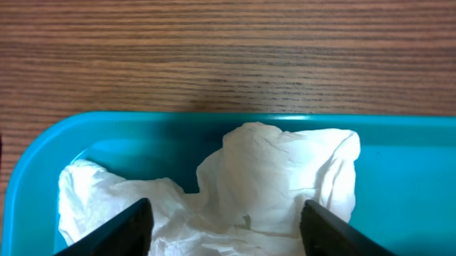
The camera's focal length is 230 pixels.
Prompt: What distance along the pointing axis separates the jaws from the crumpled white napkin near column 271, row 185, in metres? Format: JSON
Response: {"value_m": 0.005}

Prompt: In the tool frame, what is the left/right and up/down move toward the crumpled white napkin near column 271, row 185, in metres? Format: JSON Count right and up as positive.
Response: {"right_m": 0.019, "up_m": 0.009}

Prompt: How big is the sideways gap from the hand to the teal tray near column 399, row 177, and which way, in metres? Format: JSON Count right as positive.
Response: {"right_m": 0.092}

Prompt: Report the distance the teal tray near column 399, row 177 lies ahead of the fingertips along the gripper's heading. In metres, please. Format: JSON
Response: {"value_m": 0.028}

